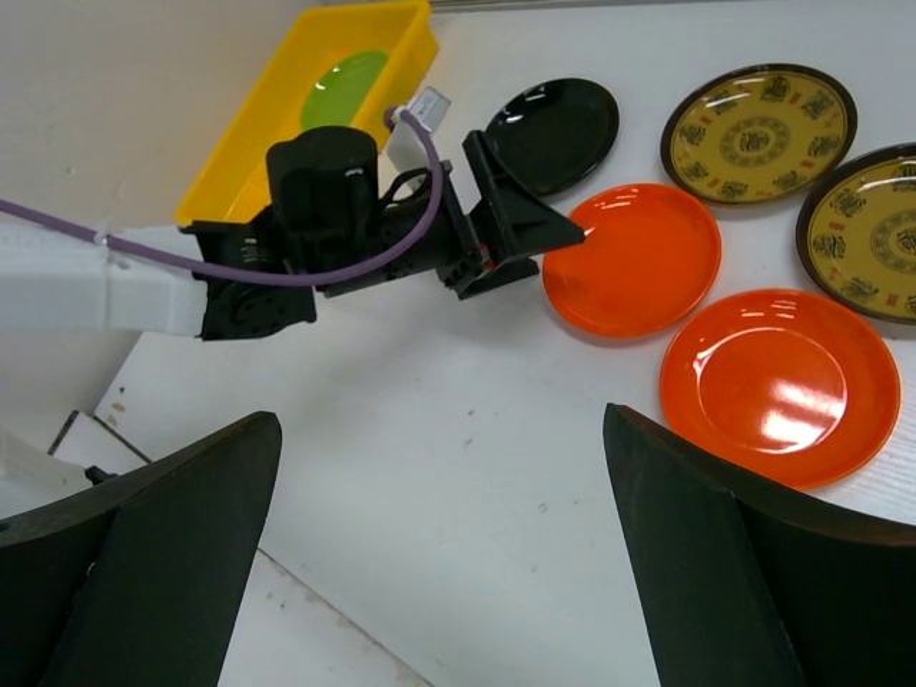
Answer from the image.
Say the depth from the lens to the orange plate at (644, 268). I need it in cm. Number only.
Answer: 48.4
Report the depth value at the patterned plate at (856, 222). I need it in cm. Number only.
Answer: 42.5
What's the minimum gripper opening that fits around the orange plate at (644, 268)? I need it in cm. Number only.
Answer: 15.0
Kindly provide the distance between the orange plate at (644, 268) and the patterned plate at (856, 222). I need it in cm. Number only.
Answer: 15.7
